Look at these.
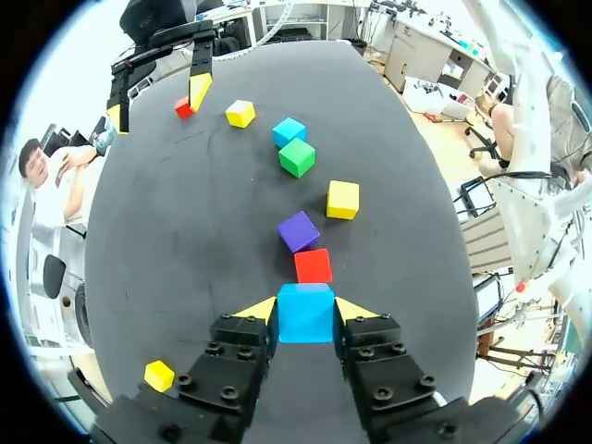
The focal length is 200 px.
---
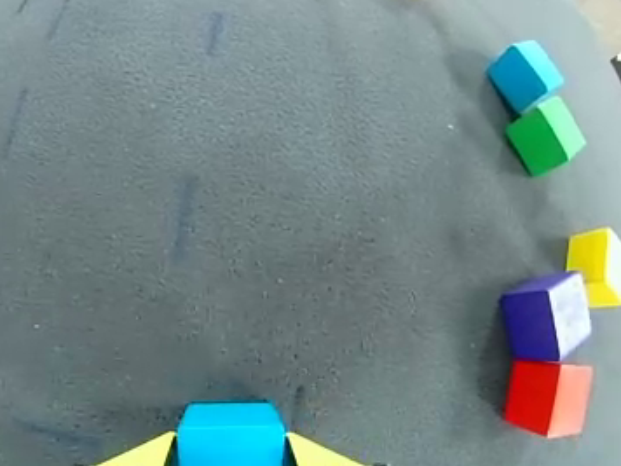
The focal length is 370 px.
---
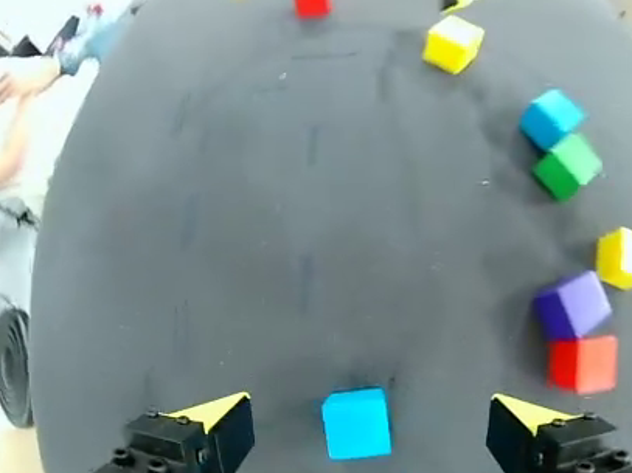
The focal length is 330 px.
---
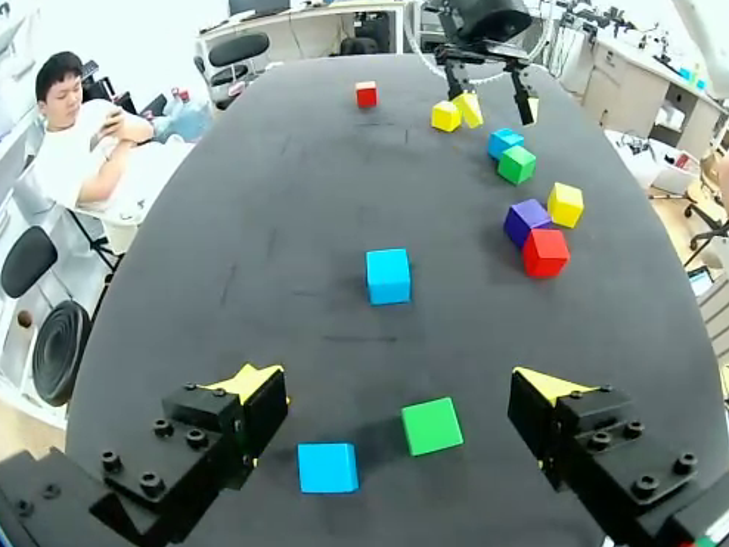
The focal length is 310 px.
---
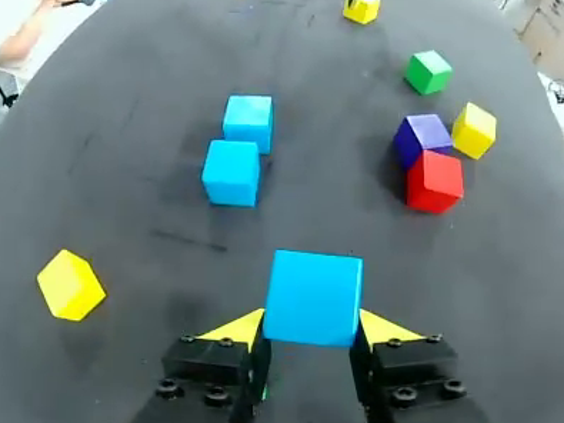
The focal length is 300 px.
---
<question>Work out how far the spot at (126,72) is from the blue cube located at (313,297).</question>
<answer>28.9 centimeters</answer>
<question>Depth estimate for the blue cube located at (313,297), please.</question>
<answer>9.2 centimeters</answer>
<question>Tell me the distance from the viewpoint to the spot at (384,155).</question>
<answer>21.7 centimeters</answer>
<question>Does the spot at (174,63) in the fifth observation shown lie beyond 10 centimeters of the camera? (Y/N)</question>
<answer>Y</answer>
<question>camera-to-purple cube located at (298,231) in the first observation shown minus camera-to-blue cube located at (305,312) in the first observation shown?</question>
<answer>8.2 centimeters</answer>
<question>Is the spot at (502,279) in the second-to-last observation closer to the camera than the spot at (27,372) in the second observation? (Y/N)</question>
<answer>N</answer>
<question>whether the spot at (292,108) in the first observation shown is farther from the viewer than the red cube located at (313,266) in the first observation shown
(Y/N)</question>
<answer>Y</answer>
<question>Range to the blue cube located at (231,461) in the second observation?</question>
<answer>8.5 centimeters</answer>
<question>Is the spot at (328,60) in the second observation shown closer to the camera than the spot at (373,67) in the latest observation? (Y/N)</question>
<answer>Y</answer>
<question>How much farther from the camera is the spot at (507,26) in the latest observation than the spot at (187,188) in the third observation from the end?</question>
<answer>12.3 centimeters</answer>
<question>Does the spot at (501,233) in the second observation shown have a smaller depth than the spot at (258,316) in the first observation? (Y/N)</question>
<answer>N</answer>
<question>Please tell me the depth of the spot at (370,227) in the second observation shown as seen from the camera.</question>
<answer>14.1 centimeters</answer>
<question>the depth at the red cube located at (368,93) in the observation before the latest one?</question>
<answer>41.7 centimeters</answer>
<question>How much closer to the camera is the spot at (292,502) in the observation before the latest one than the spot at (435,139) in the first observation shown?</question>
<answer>103.6 centimeters</answer>
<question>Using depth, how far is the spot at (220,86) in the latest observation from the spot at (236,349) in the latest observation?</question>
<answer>22.6 centimeters</answer>
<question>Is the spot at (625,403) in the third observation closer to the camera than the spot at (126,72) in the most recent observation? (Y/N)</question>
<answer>Y</answer>
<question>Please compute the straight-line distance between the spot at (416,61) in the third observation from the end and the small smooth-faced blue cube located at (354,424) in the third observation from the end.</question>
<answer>25.6 centimeters</answer>
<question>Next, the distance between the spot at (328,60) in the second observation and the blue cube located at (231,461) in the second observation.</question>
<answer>16.3 centimeters</answer>
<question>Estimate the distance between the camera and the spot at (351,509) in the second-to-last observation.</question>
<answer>15.8 centimeters</answer>
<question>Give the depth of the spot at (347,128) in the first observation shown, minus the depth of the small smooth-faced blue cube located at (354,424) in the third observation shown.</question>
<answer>12.2 centimeters</answer>
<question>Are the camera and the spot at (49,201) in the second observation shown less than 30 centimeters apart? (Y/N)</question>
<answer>Y</answer>
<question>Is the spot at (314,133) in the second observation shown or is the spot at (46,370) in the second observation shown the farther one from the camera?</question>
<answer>The spot at (314,133) in the second observation shown</answer>
